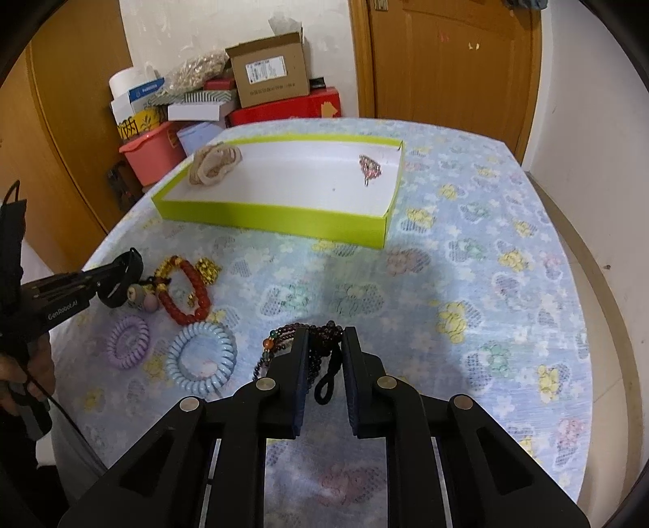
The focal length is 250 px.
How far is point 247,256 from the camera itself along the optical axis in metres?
0.211

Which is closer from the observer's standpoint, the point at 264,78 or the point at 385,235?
the point at 385,235

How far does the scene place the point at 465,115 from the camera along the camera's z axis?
0.866 m

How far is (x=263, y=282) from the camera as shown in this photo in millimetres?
191

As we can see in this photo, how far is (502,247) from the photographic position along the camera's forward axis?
0.184 m

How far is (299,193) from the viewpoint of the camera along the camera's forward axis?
0.854ft

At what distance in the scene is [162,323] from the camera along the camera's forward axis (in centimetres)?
17.7

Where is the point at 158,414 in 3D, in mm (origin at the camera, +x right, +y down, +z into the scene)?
(-116, 100, 129)

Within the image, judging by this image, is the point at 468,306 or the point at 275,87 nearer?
the point at 468,306

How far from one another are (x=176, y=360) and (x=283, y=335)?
0.089 meters

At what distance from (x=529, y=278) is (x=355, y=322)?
0.157 m

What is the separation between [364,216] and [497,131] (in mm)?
1316

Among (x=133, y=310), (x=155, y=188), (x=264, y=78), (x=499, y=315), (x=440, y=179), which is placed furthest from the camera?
(x=264, y=78)

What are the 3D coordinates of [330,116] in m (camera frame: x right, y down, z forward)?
(0.028, -0.566, 0.775)

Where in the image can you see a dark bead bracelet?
(280, 339)

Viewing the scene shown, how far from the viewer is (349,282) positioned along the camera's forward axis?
0.182m

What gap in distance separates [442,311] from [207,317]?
6.79 inches

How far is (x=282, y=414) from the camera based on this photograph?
63mm
